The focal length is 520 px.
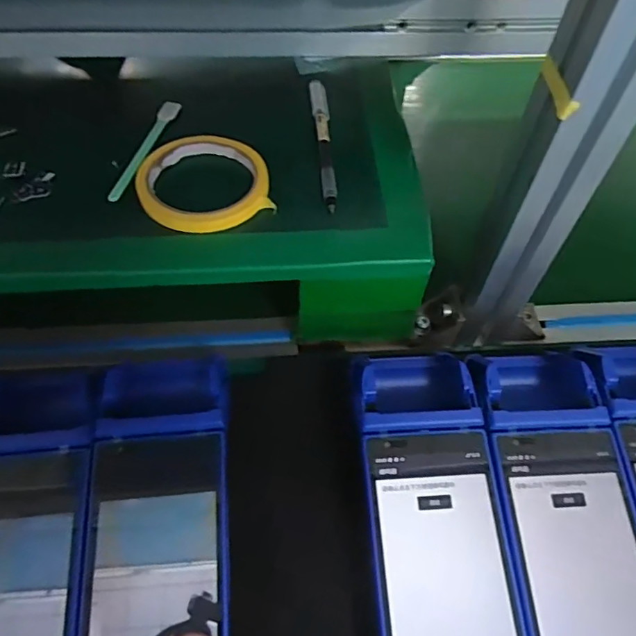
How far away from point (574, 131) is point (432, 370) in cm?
18.8

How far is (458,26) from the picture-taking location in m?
0.34

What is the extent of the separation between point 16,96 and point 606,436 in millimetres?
574

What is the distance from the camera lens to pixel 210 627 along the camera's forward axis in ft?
0.92

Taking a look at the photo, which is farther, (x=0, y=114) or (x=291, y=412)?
(x=0, y=114)

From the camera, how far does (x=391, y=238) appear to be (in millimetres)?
358

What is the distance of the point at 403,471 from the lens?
320 millimetres

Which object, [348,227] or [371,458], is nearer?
[371,458]

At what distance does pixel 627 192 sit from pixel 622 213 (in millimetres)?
69

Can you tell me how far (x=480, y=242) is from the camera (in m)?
0.36

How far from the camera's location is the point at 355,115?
0.42 meters

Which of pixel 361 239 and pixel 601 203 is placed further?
pixel 601 203

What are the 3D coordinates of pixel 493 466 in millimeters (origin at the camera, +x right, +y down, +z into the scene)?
(108, 92, 320)

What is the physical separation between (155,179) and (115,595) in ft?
0.86

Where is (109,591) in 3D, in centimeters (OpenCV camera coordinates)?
(-11.4, 14.9, 28.3)

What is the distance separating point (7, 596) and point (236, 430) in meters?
0.16

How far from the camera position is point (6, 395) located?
0.34 meters

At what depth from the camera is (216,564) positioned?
0.966ft

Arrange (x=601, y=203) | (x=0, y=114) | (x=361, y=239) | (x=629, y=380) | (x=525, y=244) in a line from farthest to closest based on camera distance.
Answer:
(x=601, y=203)
(x=0, y=114)
(x=629, y=380)
(x=361, y=239)
(x=525, y=244)

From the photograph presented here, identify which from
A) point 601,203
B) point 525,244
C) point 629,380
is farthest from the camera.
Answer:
point 601,203

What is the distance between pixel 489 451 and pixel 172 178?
0.949ft

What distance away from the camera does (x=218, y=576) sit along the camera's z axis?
0.955ft

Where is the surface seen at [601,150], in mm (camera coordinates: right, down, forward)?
(148, -87, 270)
